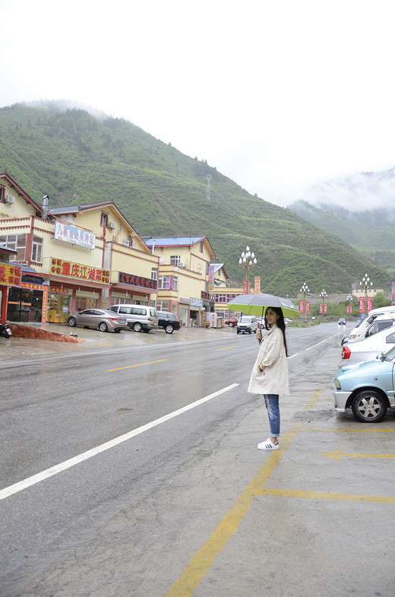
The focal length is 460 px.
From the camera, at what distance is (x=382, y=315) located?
13.7 meters

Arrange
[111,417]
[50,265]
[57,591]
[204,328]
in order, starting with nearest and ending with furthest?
1. [57,591]
2. [111,417]
3. [50,265]
4. [204,328]

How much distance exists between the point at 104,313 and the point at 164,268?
21190 mm

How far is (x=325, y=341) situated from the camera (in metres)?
33.2

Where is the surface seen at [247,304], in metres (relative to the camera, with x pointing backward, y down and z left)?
(-6.46, 0.09, -0.70)

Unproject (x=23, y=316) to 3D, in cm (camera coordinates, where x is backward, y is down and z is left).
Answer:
(-3050, 121, 1148)

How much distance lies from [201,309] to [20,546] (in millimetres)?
54712

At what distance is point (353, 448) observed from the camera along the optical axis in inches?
226

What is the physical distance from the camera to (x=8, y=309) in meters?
29.3

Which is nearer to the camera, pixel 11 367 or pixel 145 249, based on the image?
pixel 11 367

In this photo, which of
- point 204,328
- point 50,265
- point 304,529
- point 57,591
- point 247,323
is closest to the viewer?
point 57,591

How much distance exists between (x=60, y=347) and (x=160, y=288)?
30499 millimetres

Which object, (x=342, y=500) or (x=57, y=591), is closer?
(x=57, y=591)

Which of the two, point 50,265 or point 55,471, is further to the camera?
point 50,265

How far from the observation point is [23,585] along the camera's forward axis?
272cm

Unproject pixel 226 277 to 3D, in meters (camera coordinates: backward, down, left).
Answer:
(-79.38, -3.66, -5.03)

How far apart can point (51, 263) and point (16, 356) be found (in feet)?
53.4

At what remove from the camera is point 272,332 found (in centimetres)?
587

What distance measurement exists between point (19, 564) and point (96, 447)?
2563 millimetres

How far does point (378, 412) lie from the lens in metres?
7.26

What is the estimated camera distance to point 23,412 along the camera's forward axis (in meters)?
7.21

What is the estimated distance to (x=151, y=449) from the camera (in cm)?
550

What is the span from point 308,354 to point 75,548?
19135 mm
